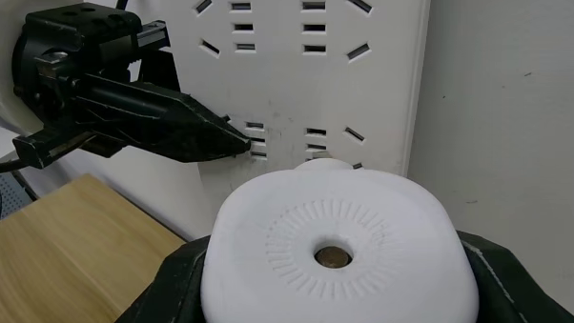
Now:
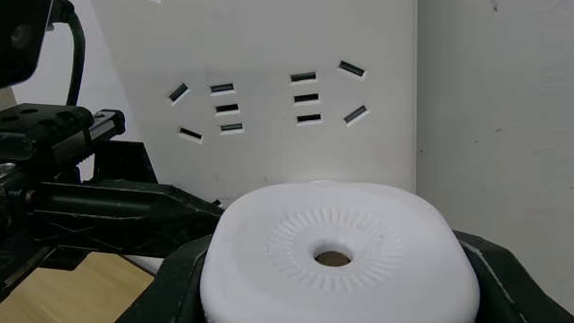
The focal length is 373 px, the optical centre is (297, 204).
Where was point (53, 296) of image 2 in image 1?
[68, 237]
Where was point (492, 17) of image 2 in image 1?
out of view
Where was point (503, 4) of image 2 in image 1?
out of view
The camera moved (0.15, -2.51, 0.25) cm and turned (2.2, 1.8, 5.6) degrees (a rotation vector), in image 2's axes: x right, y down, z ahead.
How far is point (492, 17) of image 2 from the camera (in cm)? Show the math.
Match in image 1: out of view, so can't triangulate
Depth by eye: about 10.6 cm
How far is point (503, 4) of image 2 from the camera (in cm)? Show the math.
Match in image 1: out of view, so can't triangulate
Depth by eye: about 10.3 cm
